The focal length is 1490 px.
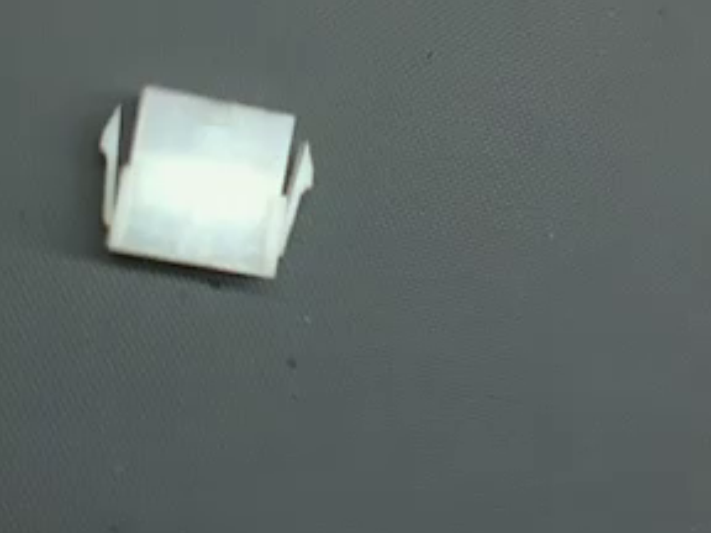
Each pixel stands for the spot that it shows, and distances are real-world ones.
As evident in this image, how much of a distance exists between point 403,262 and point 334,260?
11mm

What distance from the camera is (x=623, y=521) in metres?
0.245

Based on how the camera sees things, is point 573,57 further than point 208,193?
Yes

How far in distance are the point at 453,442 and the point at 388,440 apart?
10 mm

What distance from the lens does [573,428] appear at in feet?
0.797

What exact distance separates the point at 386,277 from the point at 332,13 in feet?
0.138

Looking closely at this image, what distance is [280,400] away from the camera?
231 mm

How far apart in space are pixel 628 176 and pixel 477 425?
0.047 meters

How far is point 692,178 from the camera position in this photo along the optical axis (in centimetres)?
24.6

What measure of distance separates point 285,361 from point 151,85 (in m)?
0.047

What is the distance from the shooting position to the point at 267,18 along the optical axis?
229mm

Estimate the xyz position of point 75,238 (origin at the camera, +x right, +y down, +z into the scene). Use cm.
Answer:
(-4.2, -0.4, 22.3)

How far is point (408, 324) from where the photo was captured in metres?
0.236

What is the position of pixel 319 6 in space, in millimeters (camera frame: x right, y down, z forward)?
(-6, -40, 231)

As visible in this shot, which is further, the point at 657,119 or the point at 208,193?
the point at 657,119

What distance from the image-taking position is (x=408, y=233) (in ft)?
0.772

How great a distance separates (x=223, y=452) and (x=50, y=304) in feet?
0.114

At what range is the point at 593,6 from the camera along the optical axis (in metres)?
0.241

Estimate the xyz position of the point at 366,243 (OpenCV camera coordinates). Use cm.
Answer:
(0.2, -0.4, 23.4)

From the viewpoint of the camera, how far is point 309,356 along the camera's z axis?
0.762 ft
